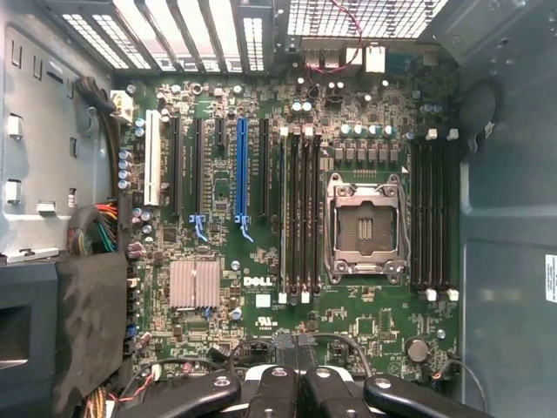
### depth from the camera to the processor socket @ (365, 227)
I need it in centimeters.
roughly 32.4 centimeters

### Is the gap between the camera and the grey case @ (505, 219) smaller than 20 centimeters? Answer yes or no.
no

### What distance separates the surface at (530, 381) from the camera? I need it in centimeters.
roughly 23.9 centimeters

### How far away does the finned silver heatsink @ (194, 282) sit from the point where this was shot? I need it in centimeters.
roughly 31.5 centimeters

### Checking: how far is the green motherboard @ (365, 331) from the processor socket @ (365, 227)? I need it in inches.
roughly 3.9 inches

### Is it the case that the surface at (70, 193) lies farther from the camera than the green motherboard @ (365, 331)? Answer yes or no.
no

